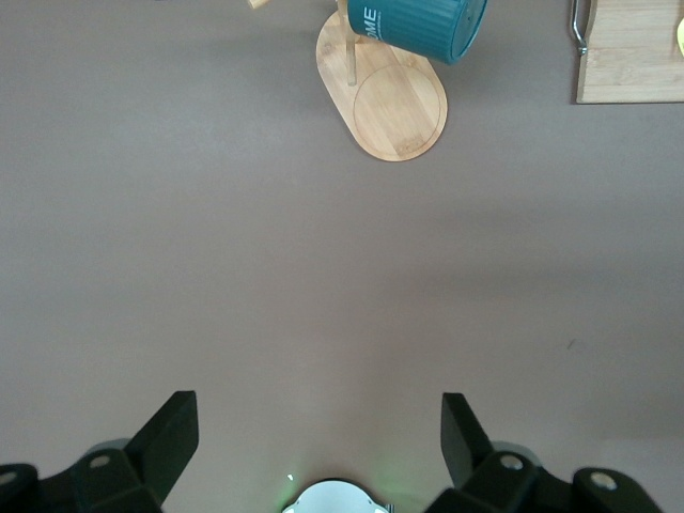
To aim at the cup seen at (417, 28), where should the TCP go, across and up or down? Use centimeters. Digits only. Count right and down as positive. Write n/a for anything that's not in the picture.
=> (6.9, -23.7)
